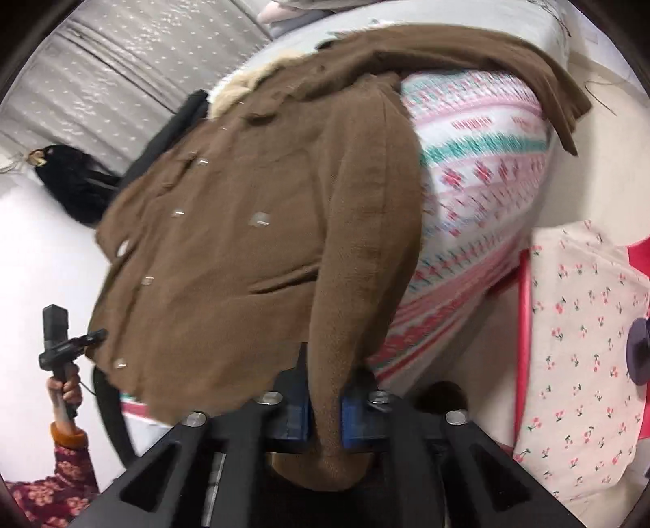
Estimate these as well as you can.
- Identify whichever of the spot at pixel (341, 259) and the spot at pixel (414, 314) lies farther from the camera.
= spot at pixel (414, 314)
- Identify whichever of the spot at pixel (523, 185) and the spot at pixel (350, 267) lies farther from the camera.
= spot at pixel (523, 185)
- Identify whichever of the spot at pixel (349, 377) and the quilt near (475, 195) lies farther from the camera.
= quilt near (475, 195)
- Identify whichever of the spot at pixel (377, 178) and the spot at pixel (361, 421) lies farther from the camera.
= spot at pixel (377, 178)
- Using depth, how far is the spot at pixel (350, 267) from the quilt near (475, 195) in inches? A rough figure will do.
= 4
